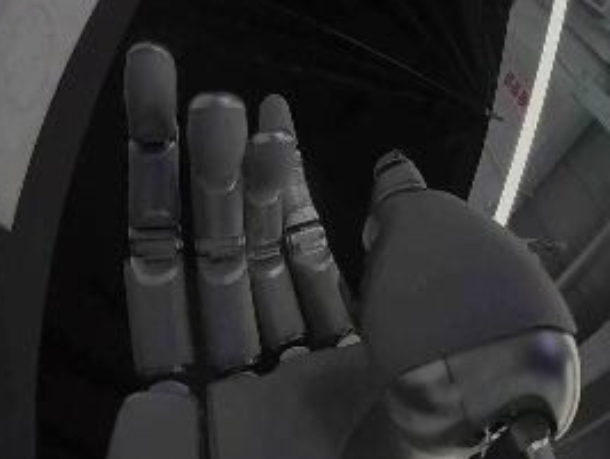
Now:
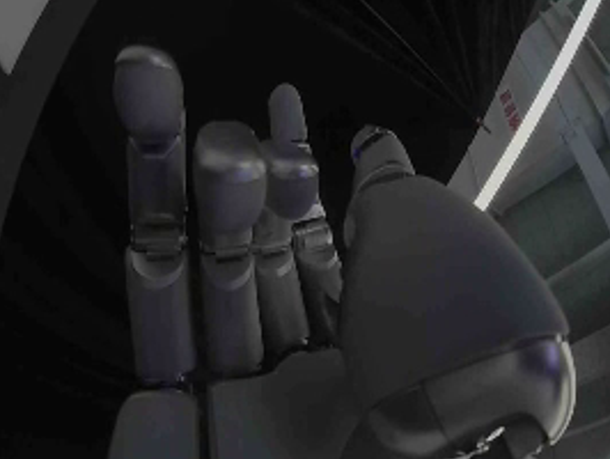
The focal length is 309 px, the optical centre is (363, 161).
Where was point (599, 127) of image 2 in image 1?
[607, 73]
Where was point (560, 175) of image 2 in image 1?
[581, 134]
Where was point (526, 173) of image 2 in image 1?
[547, 145]
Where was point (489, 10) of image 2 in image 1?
[473, 1]
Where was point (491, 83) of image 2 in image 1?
[492, 72]
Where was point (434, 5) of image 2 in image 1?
[418, 17]
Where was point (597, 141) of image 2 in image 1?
[608, 87]
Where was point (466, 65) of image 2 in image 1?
[463, 63]
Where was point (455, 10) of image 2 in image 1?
[439, 14]
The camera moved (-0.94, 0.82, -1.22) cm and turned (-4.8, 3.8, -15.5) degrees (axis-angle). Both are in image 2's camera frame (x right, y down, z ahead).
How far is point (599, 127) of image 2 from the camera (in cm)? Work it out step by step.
In image 1: (607, 73)
Lens distortion: too large to triangulate
Depth by eye ≈ 181.3 cm
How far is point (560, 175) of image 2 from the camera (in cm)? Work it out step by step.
In image 1: (581, 134)
Lens distortion: too large to triangulate
Depth by eye ≈ 216.5 cm
